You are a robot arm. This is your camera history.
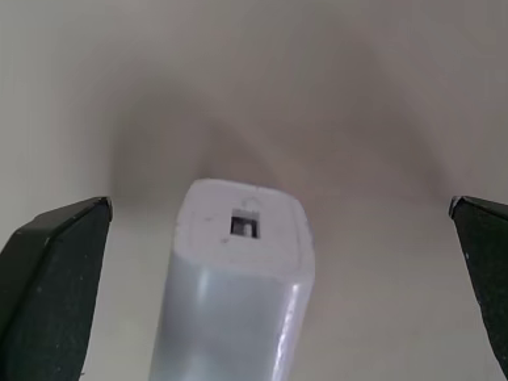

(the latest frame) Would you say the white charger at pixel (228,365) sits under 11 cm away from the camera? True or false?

true

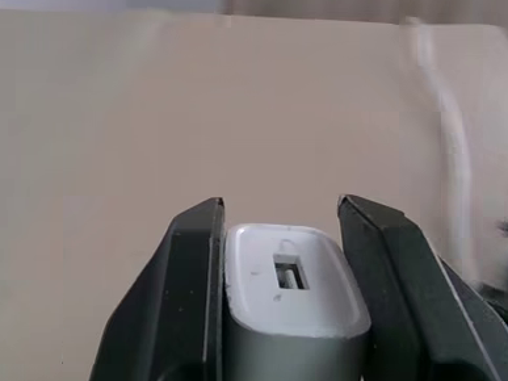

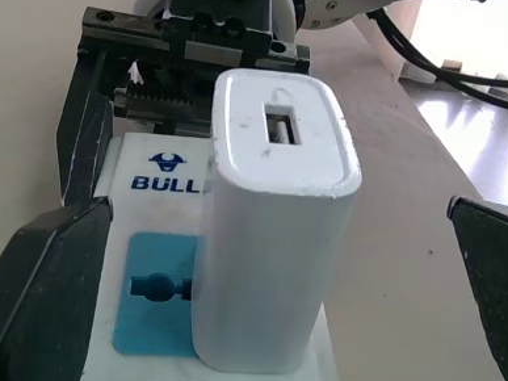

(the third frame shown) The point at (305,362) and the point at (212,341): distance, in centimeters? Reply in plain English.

Best guess: 2.3 cm.

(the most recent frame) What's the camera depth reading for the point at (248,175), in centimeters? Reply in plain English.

That's 8.5 cm.

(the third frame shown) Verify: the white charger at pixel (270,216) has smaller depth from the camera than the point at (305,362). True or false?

true

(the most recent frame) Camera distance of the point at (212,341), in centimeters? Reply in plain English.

Around 10.6 cm.

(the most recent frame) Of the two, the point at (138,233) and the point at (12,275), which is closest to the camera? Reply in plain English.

The point at (12,275) is the nearer one.

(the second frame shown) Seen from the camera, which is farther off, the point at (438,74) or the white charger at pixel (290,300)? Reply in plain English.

That would be the point at (438,74).

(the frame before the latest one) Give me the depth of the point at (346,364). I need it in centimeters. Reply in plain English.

It's 7.4 cm away.

